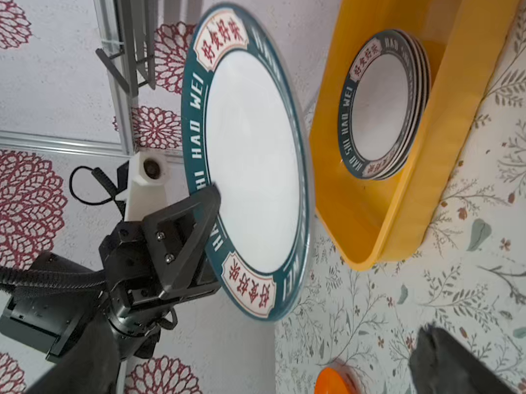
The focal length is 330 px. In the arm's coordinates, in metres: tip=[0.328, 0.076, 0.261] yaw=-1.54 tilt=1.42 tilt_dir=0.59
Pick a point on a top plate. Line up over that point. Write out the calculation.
Top plate: at (246, 153)
Where the gripper would land: right of the image
Error right in the image ≈ -0.083 m
Error up in the image ≈ 0.110 m
Image right, in the arm's axes = (cos(yaw), sin(yaw)) = (cos(-1.54), sin(-1.54)) = (0.031, -1.000)
Image up, in the arm's axes = (-sin(yaw), cos(yaw)) = (1.000, 0.031)
Move = error right · image right + error up · image up = -0.083 · (0.031, -1.000) + 0.110 · (1.000, 0.031) = (0.107, 0.086) m
New position = tip + move = (0.328, 0.076) + (0.107, 0.086) = (0.435, 0.162) m
Distance to move = √(0.107² + 0.086²) = 0.137 m
Already lined up (within 0.02 m)? 0.137 ≥ 0.02, so no
